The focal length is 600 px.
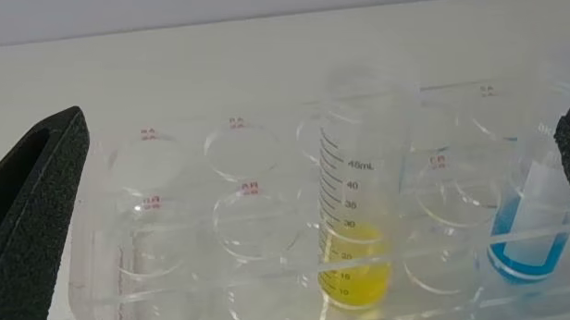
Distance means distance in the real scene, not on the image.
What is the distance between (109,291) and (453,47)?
0.897 ft

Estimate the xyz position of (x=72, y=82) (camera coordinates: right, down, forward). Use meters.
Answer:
(-0.136, -0.049, 0.377)

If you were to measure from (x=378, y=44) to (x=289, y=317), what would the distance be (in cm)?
21.4

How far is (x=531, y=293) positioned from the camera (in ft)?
0.927

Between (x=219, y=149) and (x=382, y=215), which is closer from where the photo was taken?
(x=382, y=215)

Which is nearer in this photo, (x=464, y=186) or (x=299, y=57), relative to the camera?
(x=464, y=186)

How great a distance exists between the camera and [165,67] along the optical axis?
38.9 cm

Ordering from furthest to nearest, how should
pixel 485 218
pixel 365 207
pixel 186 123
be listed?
1. pixel 186 123
2. pixel 485 218
3. pixel 365 207

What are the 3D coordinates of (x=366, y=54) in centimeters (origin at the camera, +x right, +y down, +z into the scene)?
(5.5, -7.1, 40.1)

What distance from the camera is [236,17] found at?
1.392ft

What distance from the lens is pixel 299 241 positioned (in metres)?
0.291

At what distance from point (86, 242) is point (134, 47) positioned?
16.0 cm

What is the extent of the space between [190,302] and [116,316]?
3.3 cm

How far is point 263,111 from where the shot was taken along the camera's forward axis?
0.359 meters

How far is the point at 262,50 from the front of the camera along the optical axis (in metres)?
0.402

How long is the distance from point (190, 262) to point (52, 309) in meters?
0.066

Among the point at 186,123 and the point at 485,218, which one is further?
the point at 186,123

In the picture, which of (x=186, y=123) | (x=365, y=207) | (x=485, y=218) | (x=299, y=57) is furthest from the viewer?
(x=299, y=57)

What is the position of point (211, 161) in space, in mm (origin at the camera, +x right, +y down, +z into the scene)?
(-38, 1, 310)

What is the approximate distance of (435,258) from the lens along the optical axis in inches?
11.39

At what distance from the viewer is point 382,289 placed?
0.240 metres

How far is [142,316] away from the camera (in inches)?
10.50

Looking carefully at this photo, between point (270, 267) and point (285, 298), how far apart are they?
0.017 m
